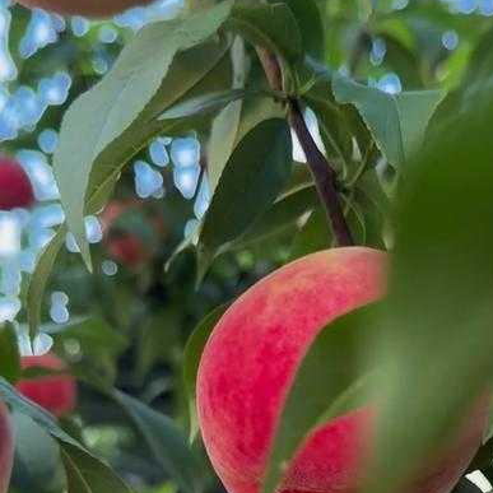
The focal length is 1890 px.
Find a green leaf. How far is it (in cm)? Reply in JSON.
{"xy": [125, 111], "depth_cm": 52.1}
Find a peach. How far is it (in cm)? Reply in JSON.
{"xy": [265, 387], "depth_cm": 54.5}
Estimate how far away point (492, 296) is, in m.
0.291
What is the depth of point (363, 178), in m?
0.606
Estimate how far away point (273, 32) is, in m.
0.574
